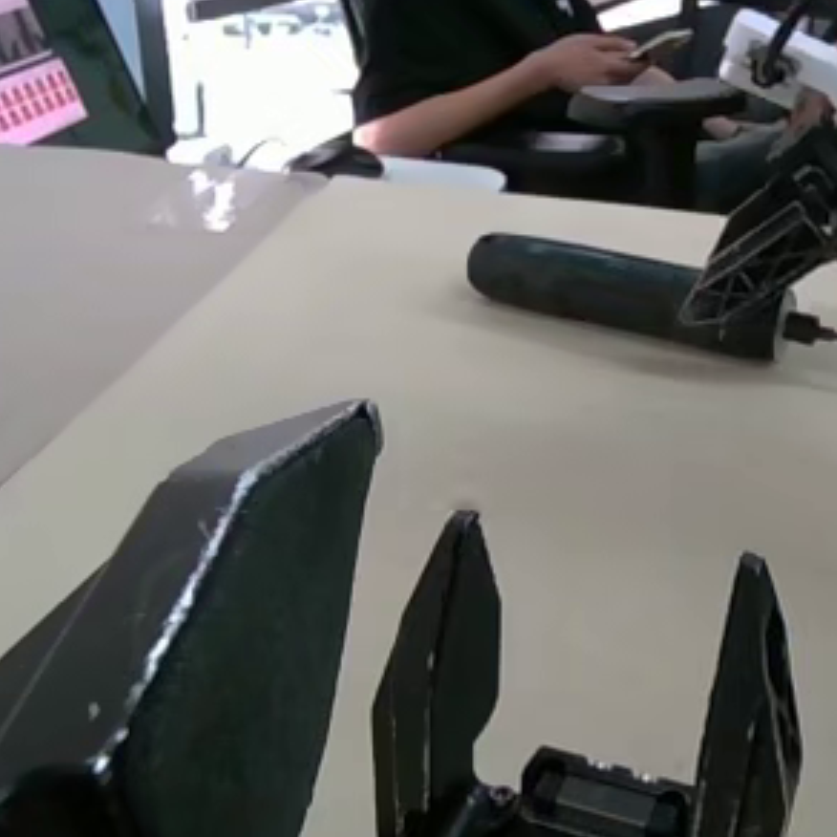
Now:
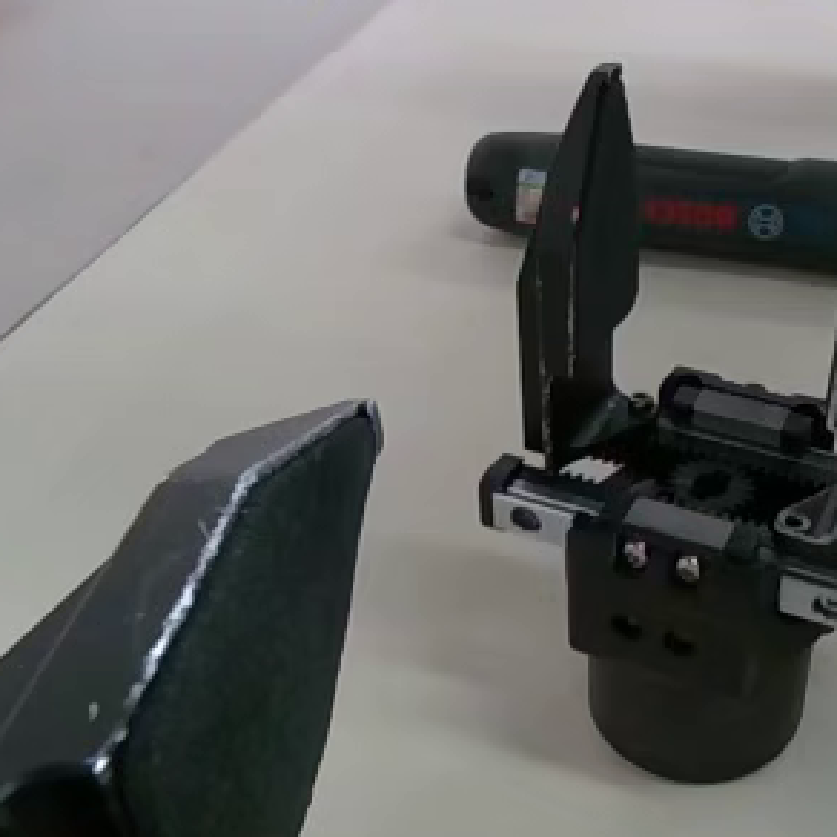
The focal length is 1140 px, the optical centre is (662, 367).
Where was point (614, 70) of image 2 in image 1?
[470, 515]
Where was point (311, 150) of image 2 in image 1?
[175, 415]
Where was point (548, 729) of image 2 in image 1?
out of view
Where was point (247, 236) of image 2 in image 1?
[101, 523]
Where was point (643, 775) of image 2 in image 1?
out of view
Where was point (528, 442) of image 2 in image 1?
out of view
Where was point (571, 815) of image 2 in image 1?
out of view
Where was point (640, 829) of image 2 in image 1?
out of view
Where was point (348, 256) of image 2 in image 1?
hidden
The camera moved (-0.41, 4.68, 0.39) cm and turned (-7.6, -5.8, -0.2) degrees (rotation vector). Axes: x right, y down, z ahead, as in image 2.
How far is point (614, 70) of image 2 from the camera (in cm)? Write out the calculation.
In image 1: (470, 515)
Lens distortion: small
With the camera's turn undone = (470, 515) rotated by (7.6, 5.8, 0.2) degrees = (588, 362)
Disparity in y = 362 - 70 = 292 px
Pixels from centre = 362 - 367 = -5 px
Depth = (focal length * move down - pixels from centre * move ahead) / disparity = (1140 * 4.68 - (-5) * 0.39) / 292 = (5335.2 - (-1.95)) / 292 = 5337.15 / 292 = 18.3 cm
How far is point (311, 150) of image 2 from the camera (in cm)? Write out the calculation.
In image 1: (175, 415)
Lens distortion: small
With the camera's turn undone = (175, 415) rotated by (7.6, 5.8, 0.2) degrees = (305, 263)
Disparity in y = 263 - 150 = 113 px
Pixels from centre = 263 - 367 = -104 px
Depth = (focal length * move down - pixels from centre * move ahead) / disparity = (1140 * 4.68 - (-104) * 0.39) / 113 = (5335.2 - (-40.56)) / 113 = 5375.76 / 113 = 47.6 cm
